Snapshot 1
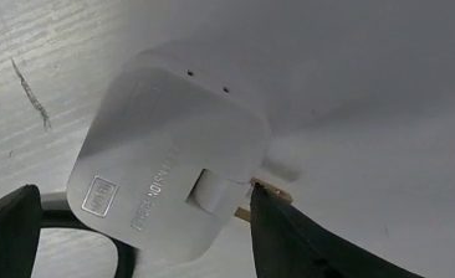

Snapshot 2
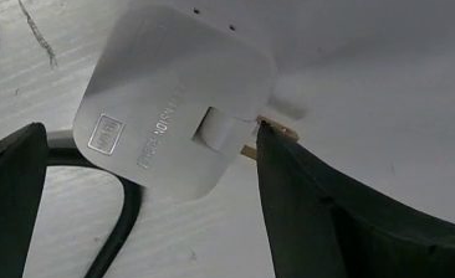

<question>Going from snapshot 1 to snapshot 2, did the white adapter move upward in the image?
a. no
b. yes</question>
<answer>b</answer>
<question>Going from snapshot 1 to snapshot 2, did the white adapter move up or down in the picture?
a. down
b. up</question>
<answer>b</answer>
